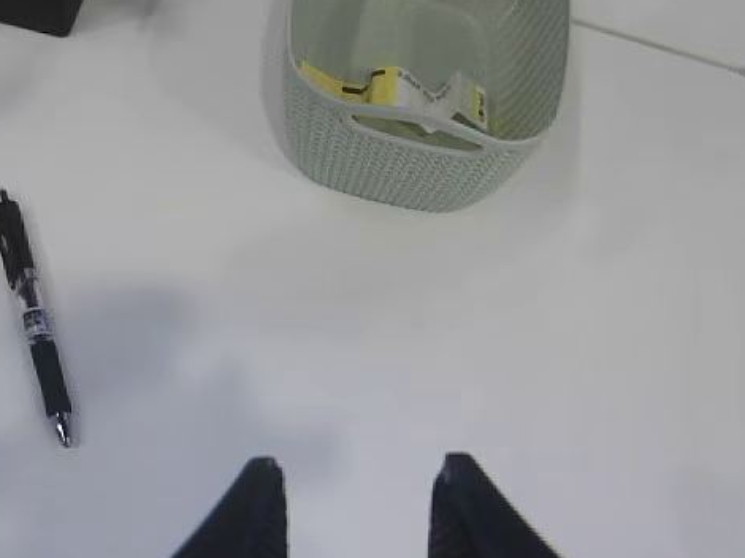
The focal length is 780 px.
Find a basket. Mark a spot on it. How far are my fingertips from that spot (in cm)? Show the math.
Where the fingertips would meet: pixel (354, 479), depth ≈ 12.1 cm
Basket: pixel (425, 156), depth ≈ 40.5 cm
Ahead = object depth - fingertip depth = 40.5 - 12.1 = 28.4 cm
Right of the fingertips ≈ 3.4 cm
Down from the fingertips ≈ -10.9 cm
Straight-line distance = √(ahead² + right² + down²) = √(28.4² + 3.4² + (-10.9)²) = 30.6 cm
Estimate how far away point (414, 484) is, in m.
0.40
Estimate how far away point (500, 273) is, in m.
0.47
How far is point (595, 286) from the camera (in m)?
0.48
